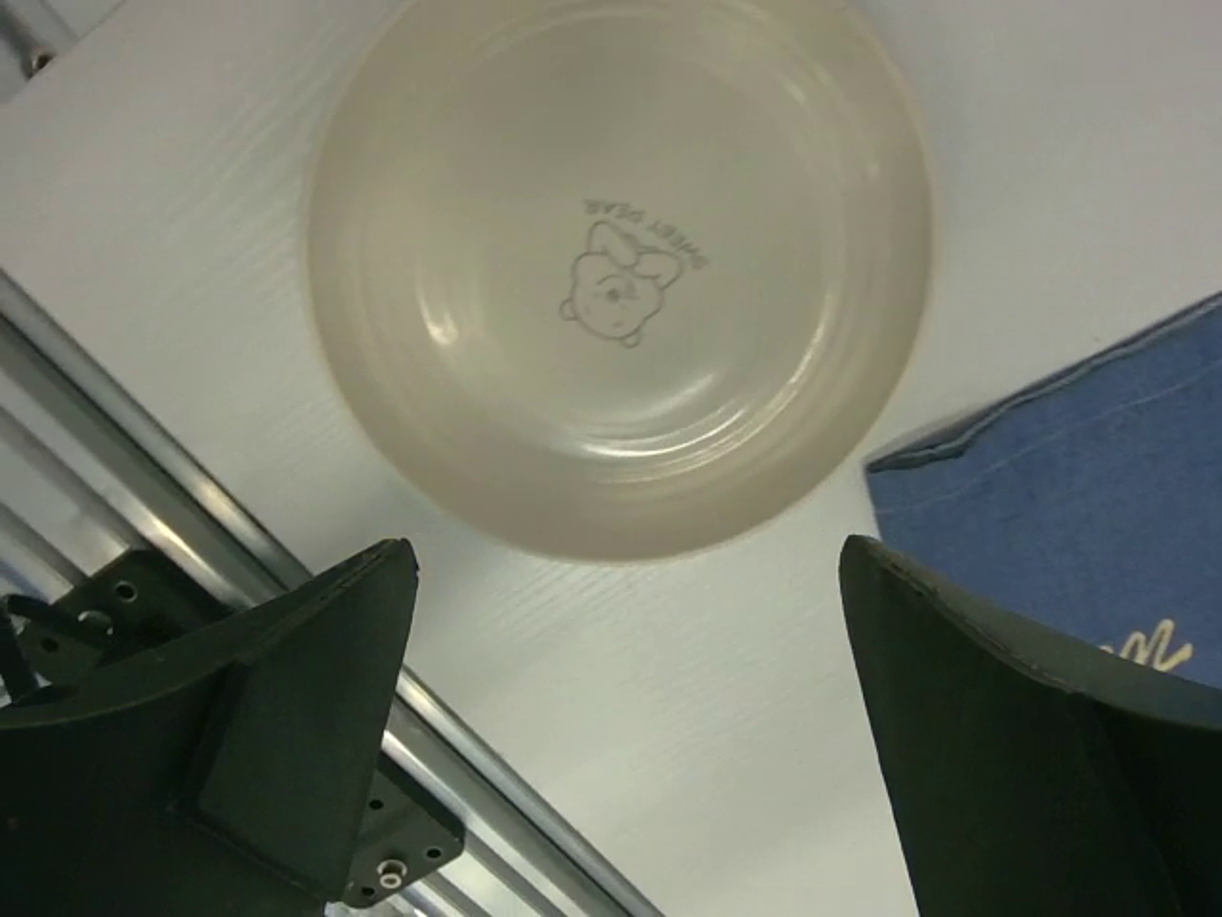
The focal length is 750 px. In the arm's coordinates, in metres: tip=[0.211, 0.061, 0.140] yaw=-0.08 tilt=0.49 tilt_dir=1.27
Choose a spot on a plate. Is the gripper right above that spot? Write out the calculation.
Plate: at (617, 256)
Where the gripper would land: (586, 378)
Offset right in the image ~ 0.011 m
Offset up in the image ~ 0.042 m
Image right, in the arm's axes = (cos(yaw), sin(yaw)) = (cos(-0.08), sin(-0.08)) = (0.997, -0.080)
Image up, in the arm's axes = (-sin(yaw), cos(yaw)) = (0.080, 0.997)
Move = offset right * image right + offset up * image up = 0.011 * (0.997, -0.080) + 0.042 * (0.080, 0.997) = (0.014, 0.041) m
New position = tip + move = (0.211, 0.061) + (0.014, 0.041) = (0.225, 0.102) m
Length of the move = sqrt(0.014**2 + 0.041**2) = 0.043 m
Lined up (within 0.02 m)? 0.043 >= 0.02, so no
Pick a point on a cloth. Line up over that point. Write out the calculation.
Cloth: at (1066, 505)
Where the gripper would land: (586, 378)
Offset right in the image ~ 0.193 m
Offset up in the image ~ -0.060 m
Image right, in the arm's axes = (cos(yaw), sin(yaw)) = (cos(-0.08), sin(-0.08)) = (0.997, -0.080)
Image up, in the arm's axes = (-sin(yaw), cos(yaw)) = (0.080, 0.997)
Move = offset right * image right + offset up * image up = 0.193 * (0.997, -0.080) + (-0.060) * (0.080, 0.997) = (0.188, -0.075) m
New position = tip + move = (0.211, 0.061) + (0.188, -0.075) = (0.399, -0.014) m
Length of the move = sqrt(0.188**2 + (-0.075)**2) = 0.202 m
Lined up before the move (within 0.02 m)? 0.202 >= 0.02, so no
